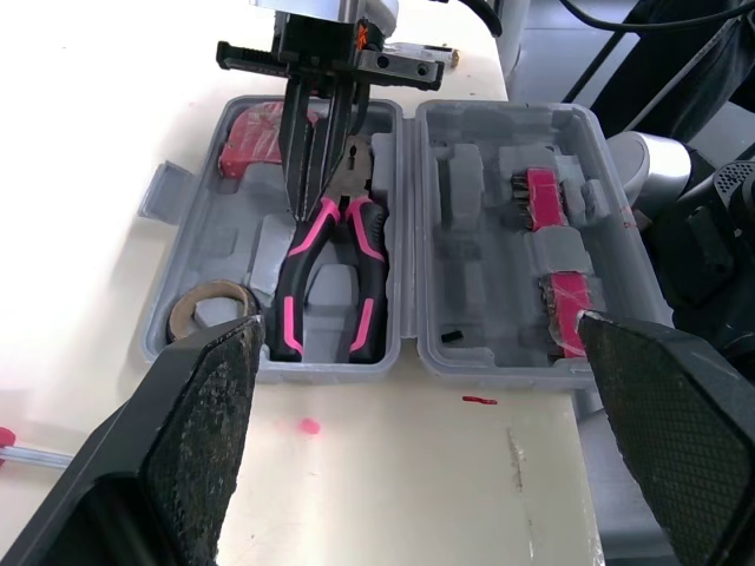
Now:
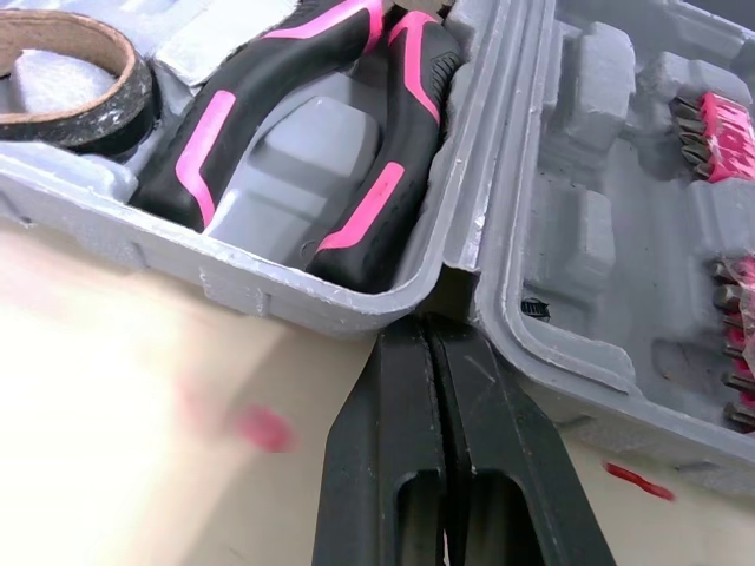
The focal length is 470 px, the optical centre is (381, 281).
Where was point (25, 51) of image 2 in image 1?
[197, 303]
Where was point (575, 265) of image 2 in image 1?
[467, 309]
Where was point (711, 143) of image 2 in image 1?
[529, 207]
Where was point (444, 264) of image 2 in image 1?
[401, 338]
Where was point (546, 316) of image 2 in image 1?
[461, 337]
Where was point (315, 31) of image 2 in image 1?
[310, 241]
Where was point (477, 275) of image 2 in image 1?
[416, 338]
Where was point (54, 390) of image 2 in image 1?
[271, 440]
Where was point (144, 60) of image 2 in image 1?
[247, 289]
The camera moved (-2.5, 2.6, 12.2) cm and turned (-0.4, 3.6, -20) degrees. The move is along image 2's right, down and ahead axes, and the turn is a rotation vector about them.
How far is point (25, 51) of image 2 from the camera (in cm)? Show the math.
Same point in image 1: (197, 303)
Lens distortion: small
With the camera's turn undone = (197, 303) rotated by (0.4, -3.6, 20) degrees = (167, 229)
Shift in y = 229 - 51 = 178 px
Pixels from centre = 229 - 281 = -52 px
Depth = (focal length * move down - pixels from centre * move ahead) / shift = (470 * 2.6 - (-52) * 12.2) / 178 = (1222 - (-634.4)) / 178 = 1856.4 / 178 = 10.4 cm
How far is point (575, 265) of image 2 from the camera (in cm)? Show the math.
Same point in image 1: (467, 309)
Lens distortion: small
With the camera's turn undone = (467, 309) rotated by (0.4, -3.6, 20) degrees = (423, 328)
Shift in x = 423 - 575 = -152 px
Pixels from centre = 423 - 381 = 42 px
Depth = (focal length * move right - pixels from centre * move ahead) / shift = (470 * (-2.5) - 42 * 12.2) / (-152) = (-1175 - 512.4) / (-152) = -1687.4 / (-152) = 11.1 cm
